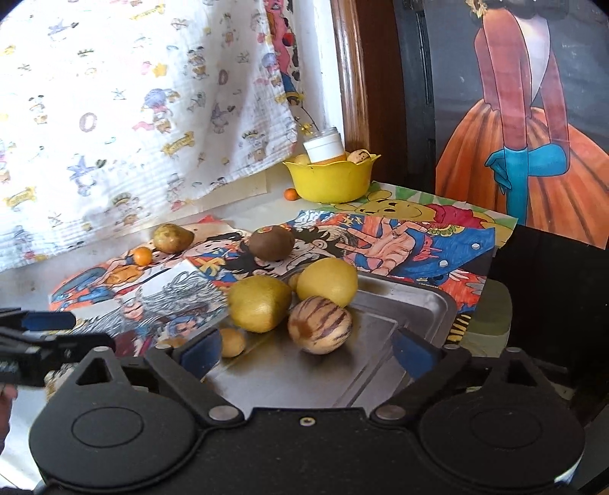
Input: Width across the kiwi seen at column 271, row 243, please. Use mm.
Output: I'd say 65 mm.
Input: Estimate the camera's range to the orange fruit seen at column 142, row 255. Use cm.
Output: 42.7 cm, roughly.
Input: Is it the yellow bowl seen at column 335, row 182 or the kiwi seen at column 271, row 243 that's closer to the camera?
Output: Should be the kiwi.
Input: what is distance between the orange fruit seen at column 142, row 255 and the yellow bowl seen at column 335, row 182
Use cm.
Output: Roughly 39.6 cm in a straight line.
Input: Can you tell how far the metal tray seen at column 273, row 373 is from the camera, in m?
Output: The metal tray seen at column 273, row 373 sits about 0.226 m away.
